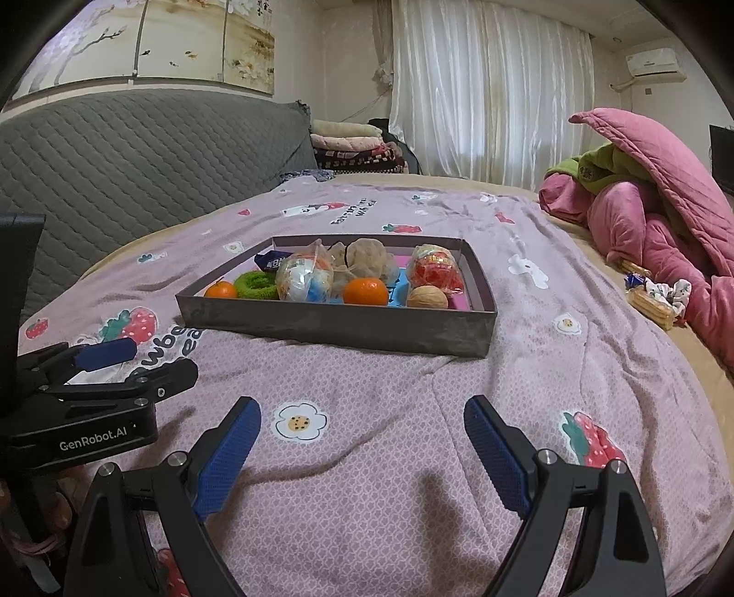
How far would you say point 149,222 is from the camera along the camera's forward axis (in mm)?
643

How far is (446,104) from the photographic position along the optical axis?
203.4 cm

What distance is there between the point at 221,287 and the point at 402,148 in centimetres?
254.4

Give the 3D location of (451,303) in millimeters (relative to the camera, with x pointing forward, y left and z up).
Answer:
(256, -81, 16)

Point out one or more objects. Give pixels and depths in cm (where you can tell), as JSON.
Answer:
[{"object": "small white cloth", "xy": [678, 290]}, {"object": "shallow grey box", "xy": [330, 324], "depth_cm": 21.9}, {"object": "pink printed sheet", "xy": [367, 482], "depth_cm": 12.9}]

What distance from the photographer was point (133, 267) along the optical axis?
16.37 inches

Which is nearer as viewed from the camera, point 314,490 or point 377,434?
point 314,490

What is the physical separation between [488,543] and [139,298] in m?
0.489

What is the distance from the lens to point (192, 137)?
0.743 m

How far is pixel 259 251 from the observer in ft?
1.317

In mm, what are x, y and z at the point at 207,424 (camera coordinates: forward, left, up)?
(159, 105, -69)

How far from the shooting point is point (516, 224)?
569mm

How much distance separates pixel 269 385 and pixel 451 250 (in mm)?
310

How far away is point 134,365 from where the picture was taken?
0.198 metres

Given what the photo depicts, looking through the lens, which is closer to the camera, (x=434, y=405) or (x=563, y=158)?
(x=434, y=405)

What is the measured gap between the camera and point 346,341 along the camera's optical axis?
8.80 inches

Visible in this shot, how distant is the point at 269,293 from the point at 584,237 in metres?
0.771

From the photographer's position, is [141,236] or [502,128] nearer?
[141,236]
